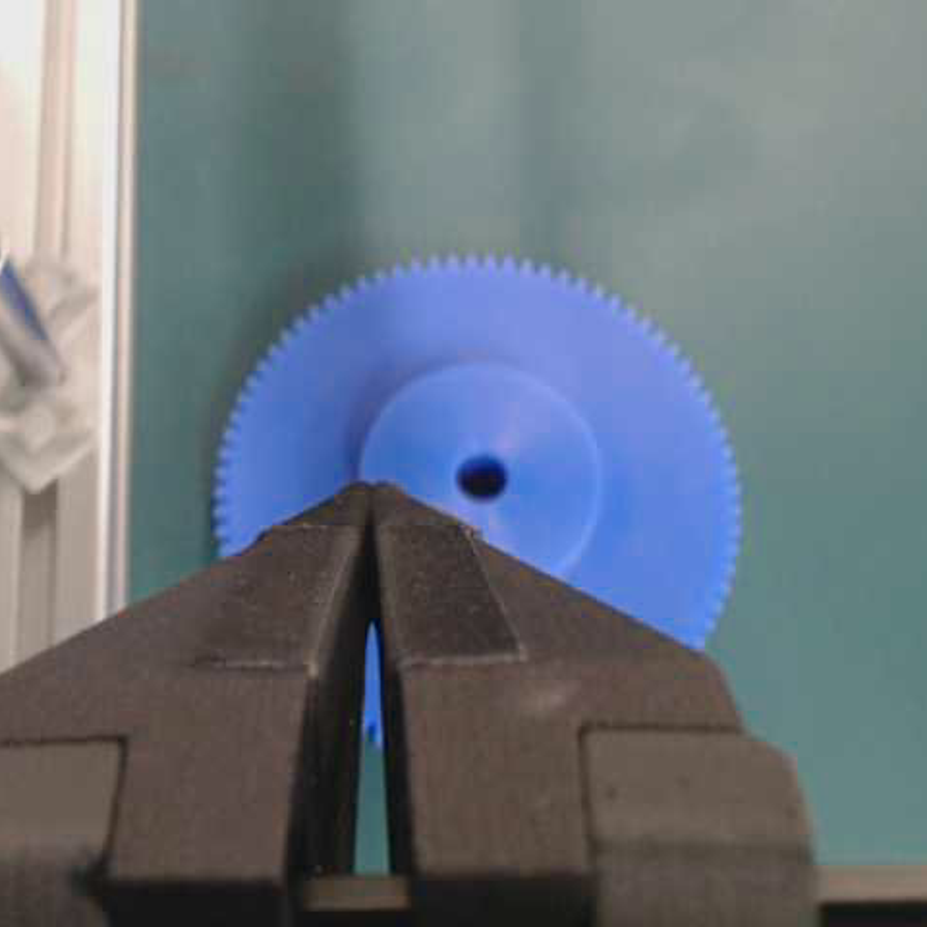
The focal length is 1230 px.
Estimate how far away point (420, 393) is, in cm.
28.2
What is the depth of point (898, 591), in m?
0.291
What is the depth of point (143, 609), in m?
0.112
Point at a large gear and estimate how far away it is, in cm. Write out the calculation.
Position in the image: (497, 387)
Endpoints: (246, 384), (737, 479)
Size in the image = √((737 - 246)² + (479 - 384)²) = 500 px
Real size ≈ 11.7 cm
Depth = focal length × real size / size in the image = 1230 × 11.7 / 500 = 28.8 cm
